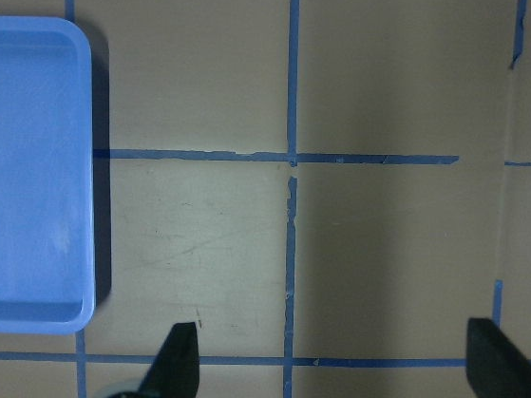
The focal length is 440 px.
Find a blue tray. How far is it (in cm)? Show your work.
Location: (36, 180)
Opposite edges: (41, 17), (41, 332)
Span in the image = 332 - 17 = 315 px
Real span: about 33.5 cm
Distance = focal length * real span / span in the image = 440 * 33.5 / 315 = 46.8 cm
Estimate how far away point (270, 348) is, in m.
0.509
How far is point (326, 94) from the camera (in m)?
0.477
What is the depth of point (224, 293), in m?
0.501
